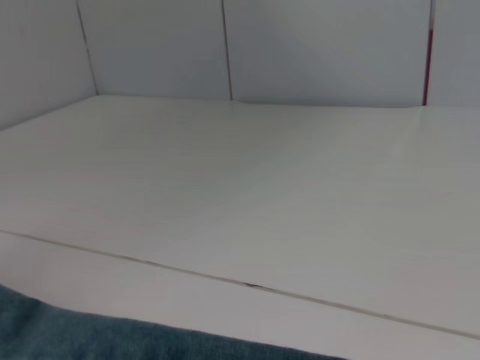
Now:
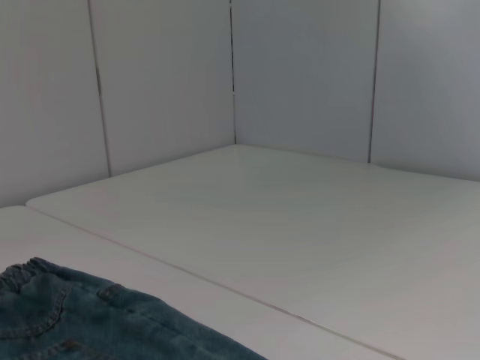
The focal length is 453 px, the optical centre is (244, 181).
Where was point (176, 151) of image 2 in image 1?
[28, 110]
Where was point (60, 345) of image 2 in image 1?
out of view
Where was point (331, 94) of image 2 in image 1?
[185, 33]
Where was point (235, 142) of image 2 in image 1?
[96, 93]
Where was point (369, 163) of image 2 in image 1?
[231, 101]
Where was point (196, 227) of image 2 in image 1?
[48, 190]
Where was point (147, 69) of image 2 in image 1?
out of view
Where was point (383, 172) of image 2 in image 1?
[244, 108]
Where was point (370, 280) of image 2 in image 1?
[220, 215]
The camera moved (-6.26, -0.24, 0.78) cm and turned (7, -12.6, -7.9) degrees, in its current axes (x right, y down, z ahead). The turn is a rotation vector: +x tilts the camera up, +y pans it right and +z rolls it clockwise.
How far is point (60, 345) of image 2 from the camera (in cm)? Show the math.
Same point in image 1: out of view, so can't triangulate
Depth ≈ 41.7 cm
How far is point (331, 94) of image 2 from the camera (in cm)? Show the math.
Same point in image 1: (185, 33)
Lens distortion: small
With the camera's turn undone = (185, 33) rotated by (-7, 12.6, 7.9) degrees = (302, 93)
Disparity in x = 302 - 331 = -29 px
Pixels from centre = 302 - 244 = 58 px
Depth = (focal length × move right - pixels from centre × move ahead) / disparity = (453 × (-6.26) - 58 × 0.78) / (-29) = (-2835.78 - 45.24) / (-29) = -2881.02 / (-29) = 99.3 cm
